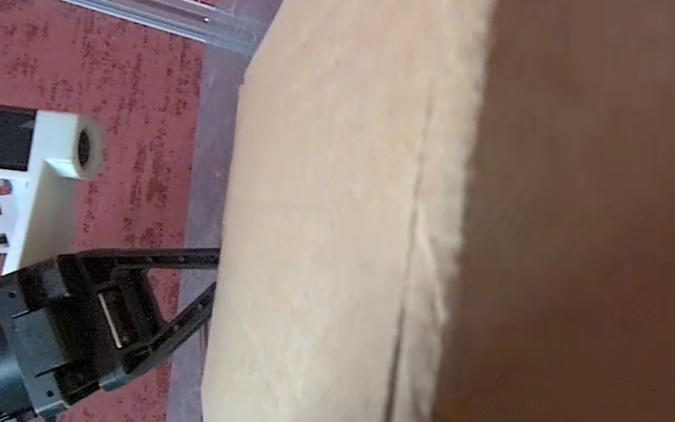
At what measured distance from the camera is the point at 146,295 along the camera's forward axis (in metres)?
0.336

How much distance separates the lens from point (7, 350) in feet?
1.000

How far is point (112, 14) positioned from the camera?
0.791 metres

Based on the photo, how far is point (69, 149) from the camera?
1.063 ft

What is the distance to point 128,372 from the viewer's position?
0.999 ft

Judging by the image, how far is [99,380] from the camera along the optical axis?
1.002ft

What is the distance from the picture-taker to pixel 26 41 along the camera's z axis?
753mm
